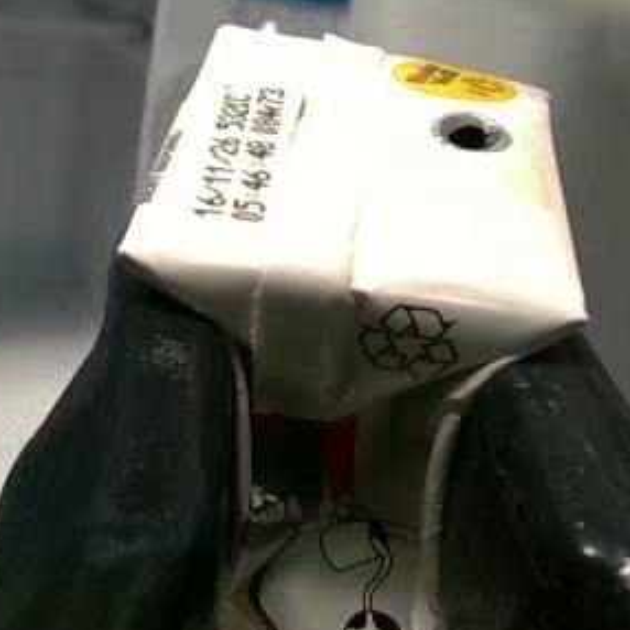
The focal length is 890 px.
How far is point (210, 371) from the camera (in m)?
0.07
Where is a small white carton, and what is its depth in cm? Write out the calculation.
Pixel: (357, 225)
Edges: (151, 186), (583, 292)
Size in pixels = √((583 − 151)² + (292 − 186)²) = 445 px
Actual size ≈ 3.6 cm
Depth = focal length × actual size / size in pixels = 890 × 3.6 / 445 = 7.2 cm
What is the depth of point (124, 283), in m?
0.07
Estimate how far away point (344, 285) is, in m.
0.07
